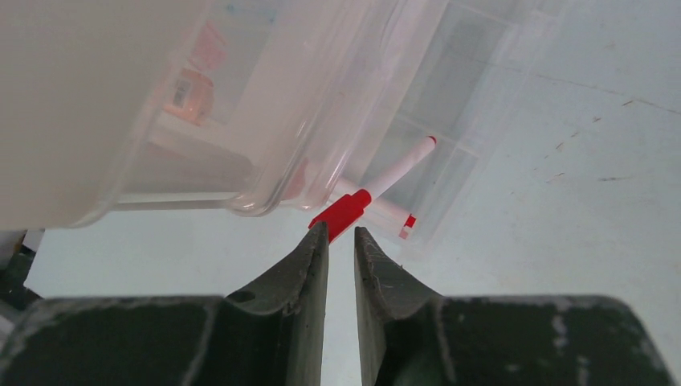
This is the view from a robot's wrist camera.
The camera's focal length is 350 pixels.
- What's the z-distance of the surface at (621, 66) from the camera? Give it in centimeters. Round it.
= 21
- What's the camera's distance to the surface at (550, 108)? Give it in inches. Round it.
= 9
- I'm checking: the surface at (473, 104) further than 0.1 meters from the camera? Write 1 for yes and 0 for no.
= 1
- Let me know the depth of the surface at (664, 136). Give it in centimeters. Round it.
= 21
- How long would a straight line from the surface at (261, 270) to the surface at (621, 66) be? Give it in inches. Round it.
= 11
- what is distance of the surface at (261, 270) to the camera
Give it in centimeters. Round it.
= 26
